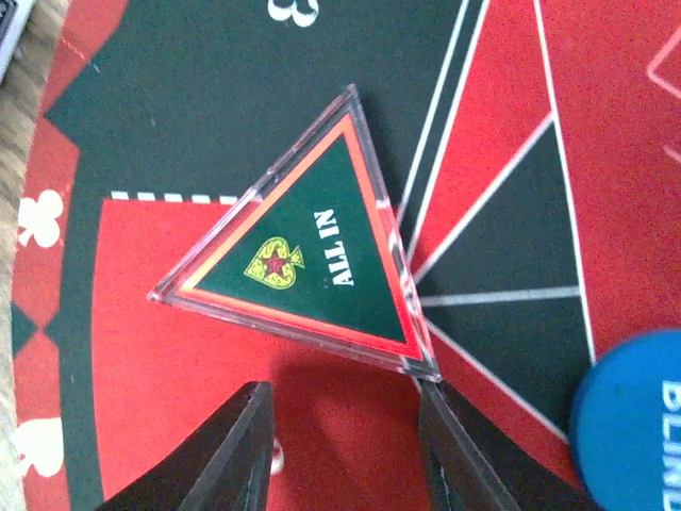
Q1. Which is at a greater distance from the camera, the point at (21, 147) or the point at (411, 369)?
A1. The point at (21, 147)

